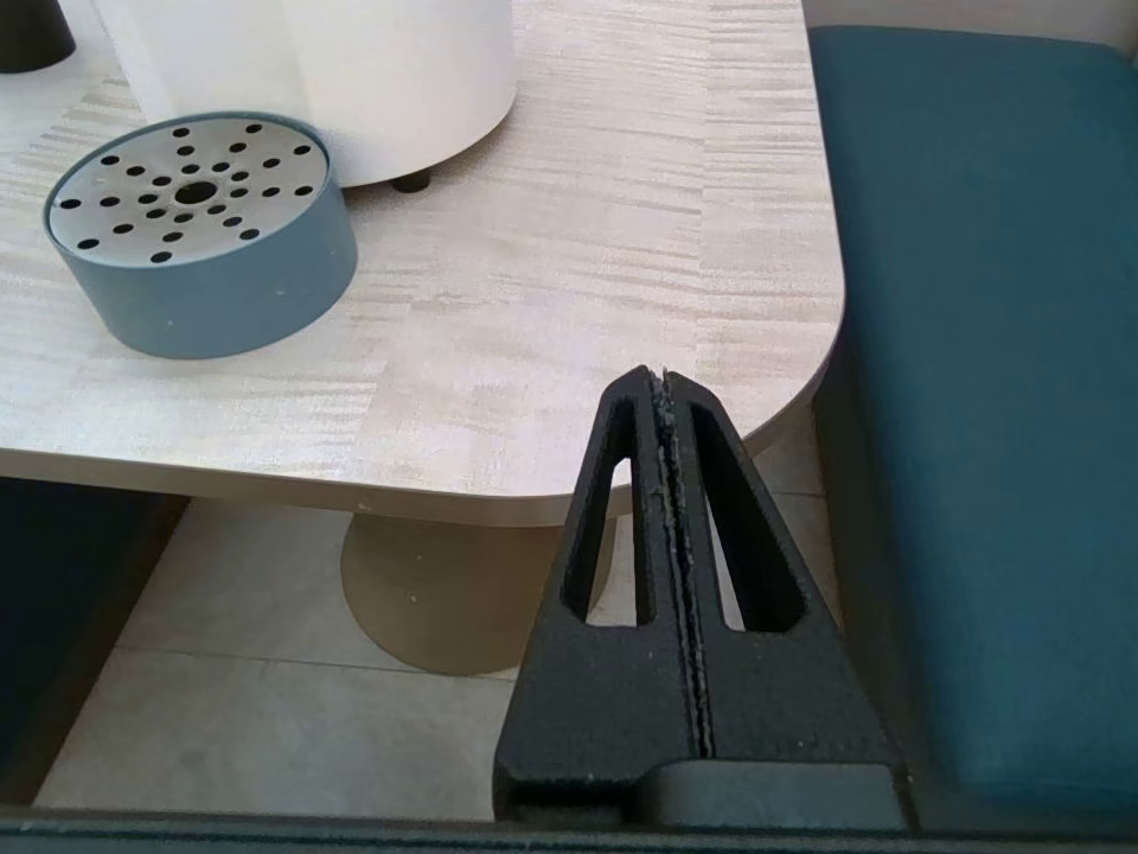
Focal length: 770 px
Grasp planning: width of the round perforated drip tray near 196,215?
The real-world width of the round perforated drip tray near 196,215 is close to 11.1 centimeters.
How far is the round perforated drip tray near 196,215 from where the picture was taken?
The depth of the round perforated drip tray near 196,215 is 32.6 centimeters.
